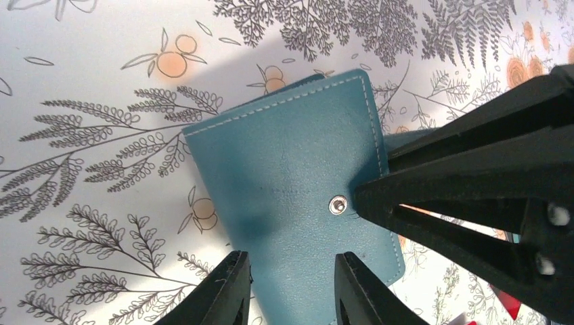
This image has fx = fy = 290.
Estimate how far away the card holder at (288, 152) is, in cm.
12.3
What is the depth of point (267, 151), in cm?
11.3
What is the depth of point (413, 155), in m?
0.121
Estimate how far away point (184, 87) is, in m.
0.121
